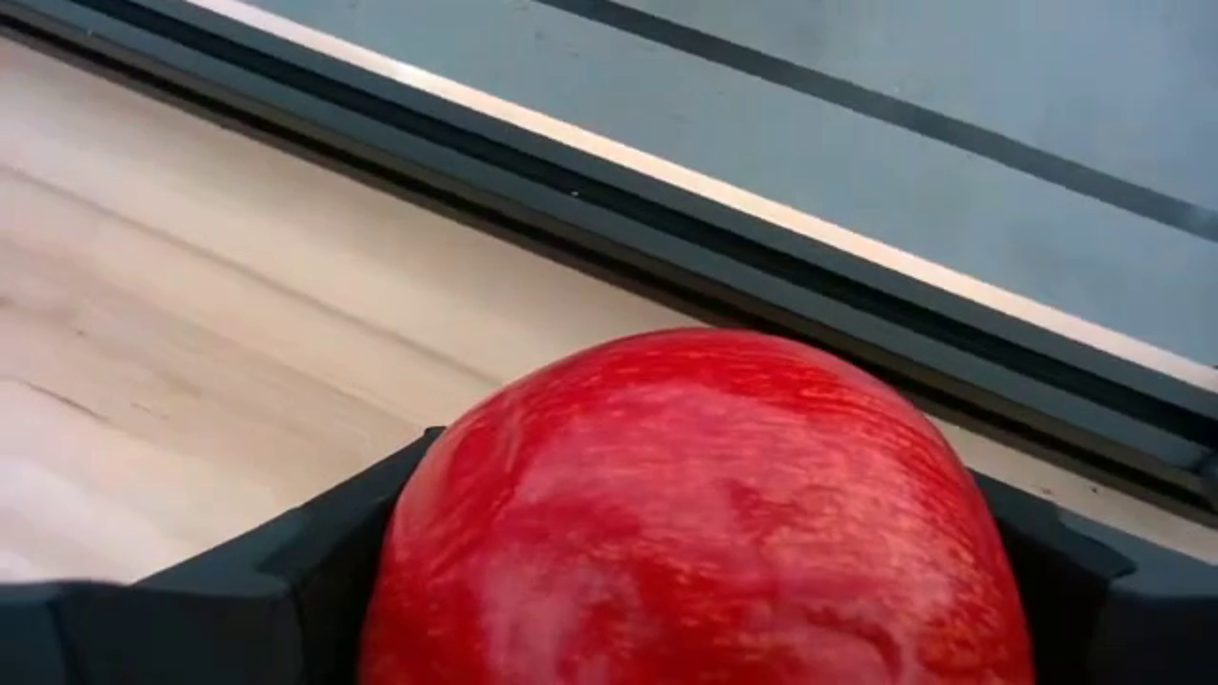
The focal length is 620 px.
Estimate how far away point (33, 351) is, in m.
0.142
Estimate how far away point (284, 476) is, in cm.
13.3
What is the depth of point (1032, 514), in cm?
7.2
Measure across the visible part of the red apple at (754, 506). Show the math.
Physical size ≈ 6.8 cm
Opposite edges: (396, 506), (986, 506)
Size in the image = 986 − 396 = 590 px
